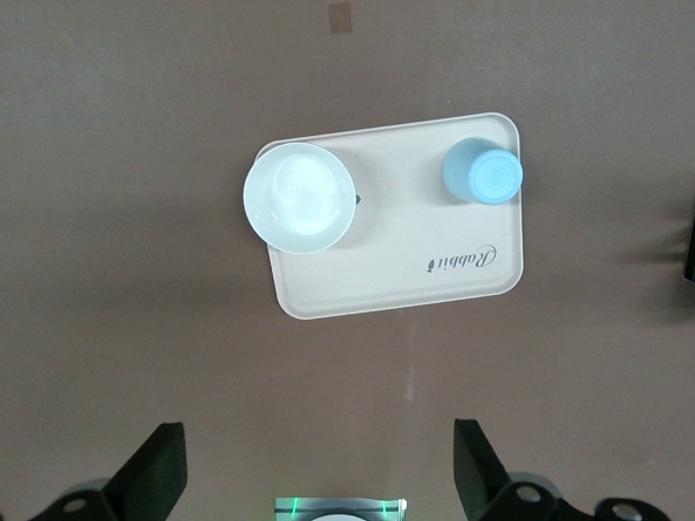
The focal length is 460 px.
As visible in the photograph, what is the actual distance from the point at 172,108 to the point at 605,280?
0.566 metres

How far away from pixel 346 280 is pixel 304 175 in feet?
0.464

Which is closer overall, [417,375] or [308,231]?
[308,231]

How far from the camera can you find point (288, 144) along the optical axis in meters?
0.475

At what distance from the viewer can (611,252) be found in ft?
1.850

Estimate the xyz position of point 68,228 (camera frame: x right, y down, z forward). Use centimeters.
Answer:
(-33.7, -3.8, 54.7)

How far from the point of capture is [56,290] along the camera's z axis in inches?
22.39

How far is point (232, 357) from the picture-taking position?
1.960ft

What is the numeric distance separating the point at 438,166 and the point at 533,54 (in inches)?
6.27

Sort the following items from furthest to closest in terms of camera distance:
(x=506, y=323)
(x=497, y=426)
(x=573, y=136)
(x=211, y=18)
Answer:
(x=497, y=426) → (x=506, y=323) → (x=573, y=136) → (x=211, y=18)

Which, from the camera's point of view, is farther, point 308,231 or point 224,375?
point 224,375

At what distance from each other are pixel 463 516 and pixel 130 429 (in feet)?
1.638

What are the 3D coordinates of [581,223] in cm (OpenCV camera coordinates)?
(28.8, -4.6, 55.3)

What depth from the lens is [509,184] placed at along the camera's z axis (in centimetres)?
44.8

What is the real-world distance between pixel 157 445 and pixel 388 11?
1.603 ft

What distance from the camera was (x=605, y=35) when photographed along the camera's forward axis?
49.4 centimetres

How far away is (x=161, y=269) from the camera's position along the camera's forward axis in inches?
22.14

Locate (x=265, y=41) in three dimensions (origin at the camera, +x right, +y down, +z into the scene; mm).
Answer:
(-90, -239, 492)

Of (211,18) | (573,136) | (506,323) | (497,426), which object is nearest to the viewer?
(211,18)

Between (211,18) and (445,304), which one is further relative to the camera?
(445,304)

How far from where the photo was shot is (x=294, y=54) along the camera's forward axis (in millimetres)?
496

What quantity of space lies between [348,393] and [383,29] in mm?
451

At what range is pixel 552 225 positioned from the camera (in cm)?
55.4
